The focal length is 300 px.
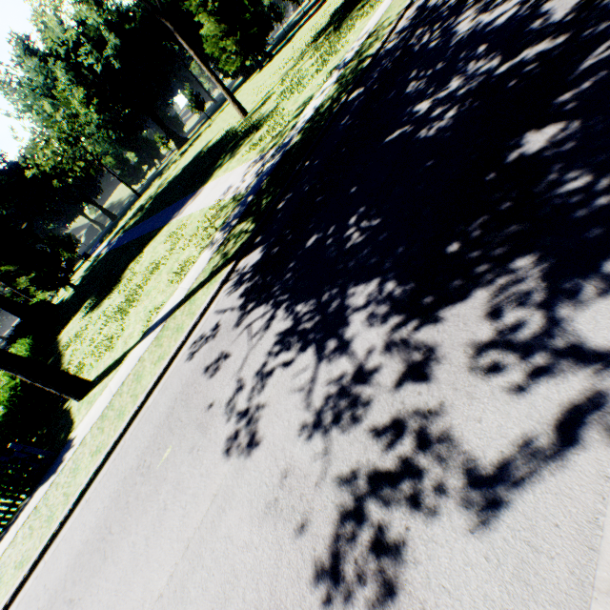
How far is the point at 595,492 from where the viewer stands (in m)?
2.31

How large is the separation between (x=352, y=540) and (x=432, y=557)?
2.66 feet

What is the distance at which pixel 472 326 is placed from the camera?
3623 millimetres

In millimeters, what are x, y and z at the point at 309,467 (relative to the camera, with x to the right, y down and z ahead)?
(55, 2092, 3926)

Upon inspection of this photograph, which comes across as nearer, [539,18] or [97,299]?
[539,18]

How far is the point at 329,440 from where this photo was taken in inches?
156

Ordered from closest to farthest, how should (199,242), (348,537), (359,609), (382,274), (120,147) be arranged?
(359,609), (348,537), (382,274), (199,242), (120,147)

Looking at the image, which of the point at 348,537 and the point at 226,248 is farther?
the point at 226,248

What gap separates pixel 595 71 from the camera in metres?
4.64

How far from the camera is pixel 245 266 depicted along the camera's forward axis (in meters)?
8.90

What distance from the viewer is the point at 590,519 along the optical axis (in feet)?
7.38

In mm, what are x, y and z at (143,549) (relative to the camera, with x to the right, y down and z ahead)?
(-2634, 3986, 4973)

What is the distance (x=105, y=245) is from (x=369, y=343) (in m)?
57.2

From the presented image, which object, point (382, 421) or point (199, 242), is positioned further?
point (199, 242)

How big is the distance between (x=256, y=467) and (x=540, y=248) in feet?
15.5

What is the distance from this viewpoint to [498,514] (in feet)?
8.45

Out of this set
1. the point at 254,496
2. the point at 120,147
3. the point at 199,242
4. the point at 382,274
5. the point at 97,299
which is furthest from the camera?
the point at 120,147

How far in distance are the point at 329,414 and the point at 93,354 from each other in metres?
14.0

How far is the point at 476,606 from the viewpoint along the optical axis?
2.36 metres

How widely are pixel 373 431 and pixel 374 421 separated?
0.37 feet

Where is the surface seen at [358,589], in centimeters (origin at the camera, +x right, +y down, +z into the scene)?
(51, 269, 288)

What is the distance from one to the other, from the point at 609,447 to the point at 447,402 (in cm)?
125

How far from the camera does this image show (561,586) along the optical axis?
7.09 ft
